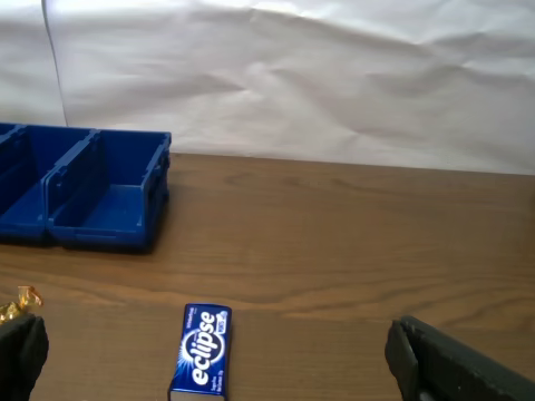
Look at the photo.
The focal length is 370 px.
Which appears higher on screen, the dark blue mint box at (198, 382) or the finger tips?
the finger tips
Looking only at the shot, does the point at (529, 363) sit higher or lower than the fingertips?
lower
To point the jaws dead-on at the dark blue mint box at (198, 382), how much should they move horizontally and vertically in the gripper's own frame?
left 1.6 centimetres, then down 14.6 centimetres
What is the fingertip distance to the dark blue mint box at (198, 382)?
16.9 centimetres
